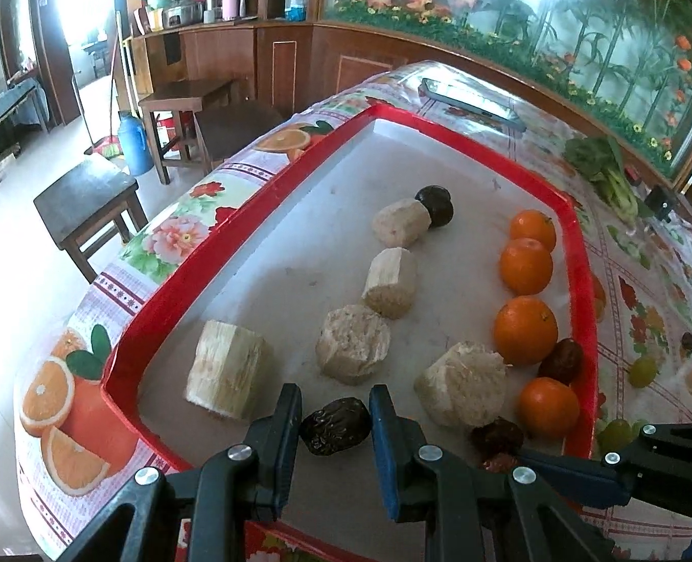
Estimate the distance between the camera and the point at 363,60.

41.6 inches

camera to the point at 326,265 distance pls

6.5 inches

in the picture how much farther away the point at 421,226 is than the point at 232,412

3.0 inches

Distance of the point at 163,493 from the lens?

2.1 inches

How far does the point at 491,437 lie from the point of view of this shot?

4.2 inches

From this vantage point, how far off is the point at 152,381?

4.5 inches

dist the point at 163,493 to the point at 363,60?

54.7 inches

